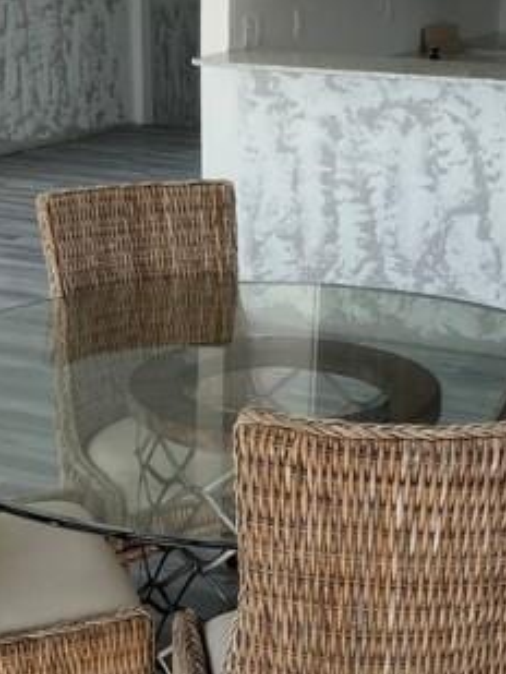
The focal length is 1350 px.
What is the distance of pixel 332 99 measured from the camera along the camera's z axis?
483cm

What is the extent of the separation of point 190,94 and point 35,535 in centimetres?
875

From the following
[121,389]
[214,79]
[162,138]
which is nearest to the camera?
[121,389]

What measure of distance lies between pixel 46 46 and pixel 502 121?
5.48 metres

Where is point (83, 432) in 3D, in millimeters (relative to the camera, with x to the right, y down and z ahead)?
(-280, 160, 2265)

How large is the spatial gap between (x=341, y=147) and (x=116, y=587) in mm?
2948

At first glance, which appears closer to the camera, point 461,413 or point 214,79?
point 461,413

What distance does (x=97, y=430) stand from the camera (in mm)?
2268

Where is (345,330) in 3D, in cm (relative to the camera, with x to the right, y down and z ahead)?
(19, -1, 279)

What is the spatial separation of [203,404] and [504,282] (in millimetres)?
2679

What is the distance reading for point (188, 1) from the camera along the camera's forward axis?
35.0ft

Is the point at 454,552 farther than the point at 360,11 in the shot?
No

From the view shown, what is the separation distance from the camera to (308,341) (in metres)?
2.71

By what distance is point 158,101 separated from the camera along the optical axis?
10514 millimetres

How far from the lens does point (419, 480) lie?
142 centimetres

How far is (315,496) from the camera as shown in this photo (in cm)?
144

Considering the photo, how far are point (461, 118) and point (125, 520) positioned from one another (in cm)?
311

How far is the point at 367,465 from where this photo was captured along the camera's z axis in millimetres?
1407

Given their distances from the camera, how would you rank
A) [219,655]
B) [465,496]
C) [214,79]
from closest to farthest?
[465,496] → [219,655] → [214,79]

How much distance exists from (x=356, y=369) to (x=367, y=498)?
1.10m

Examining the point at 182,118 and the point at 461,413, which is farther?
the point at 182,118

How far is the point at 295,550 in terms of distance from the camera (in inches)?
58.5

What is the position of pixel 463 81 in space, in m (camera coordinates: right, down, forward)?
(0.73, -0.88, 4.67)
